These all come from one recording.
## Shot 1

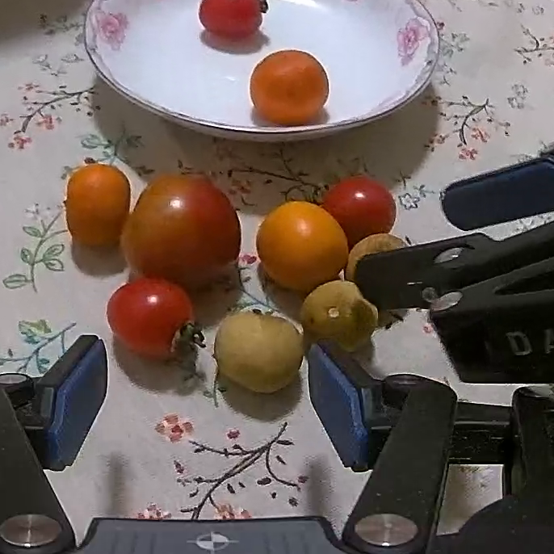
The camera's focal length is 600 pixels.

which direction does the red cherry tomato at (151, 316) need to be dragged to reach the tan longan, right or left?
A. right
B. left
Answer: A. right
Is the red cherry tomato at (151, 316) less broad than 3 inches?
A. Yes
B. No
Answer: A. Yes
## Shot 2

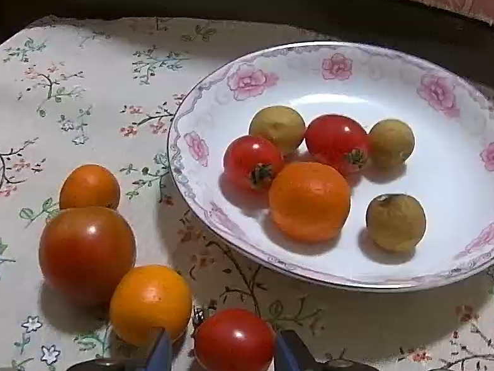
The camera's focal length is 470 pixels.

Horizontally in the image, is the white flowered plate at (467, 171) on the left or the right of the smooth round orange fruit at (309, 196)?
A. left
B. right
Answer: B. right
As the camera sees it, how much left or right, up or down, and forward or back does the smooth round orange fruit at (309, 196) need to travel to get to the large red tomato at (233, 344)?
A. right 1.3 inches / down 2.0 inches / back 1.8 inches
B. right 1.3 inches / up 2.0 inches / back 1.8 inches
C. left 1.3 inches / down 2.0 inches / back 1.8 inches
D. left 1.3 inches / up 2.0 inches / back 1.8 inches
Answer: C. left 1.3 inches / down 2.0 inches / back 1.8 inches
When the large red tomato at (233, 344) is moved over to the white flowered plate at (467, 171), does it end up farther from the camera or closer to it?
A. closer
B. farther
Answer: B. farther
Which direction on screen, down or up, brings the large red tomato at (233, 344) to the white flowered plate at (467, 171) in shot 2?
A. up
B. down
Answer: A. up
